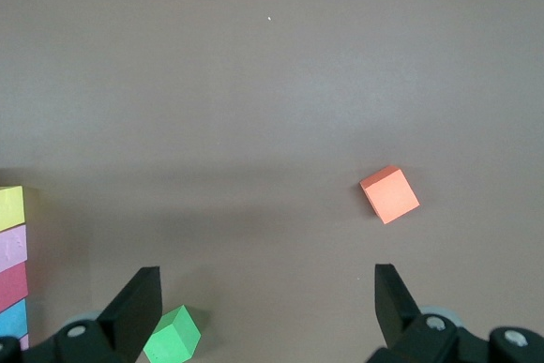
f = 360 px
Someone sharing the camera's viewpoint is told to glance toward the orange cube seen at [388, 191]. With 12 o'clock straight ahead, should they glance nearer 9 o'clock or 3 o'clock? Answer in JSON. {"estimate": "3 o'clock"}
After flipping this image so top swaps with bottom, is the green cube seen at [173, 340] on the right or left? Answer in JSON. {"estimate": "left"}
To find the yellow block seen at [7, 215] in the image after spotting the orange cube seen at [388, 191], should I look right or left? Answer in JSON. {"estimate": "left"}
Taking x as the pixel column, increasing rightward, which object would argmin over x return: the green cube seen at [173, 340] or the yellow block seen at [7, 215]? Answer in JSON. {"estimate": "the yellow block"}
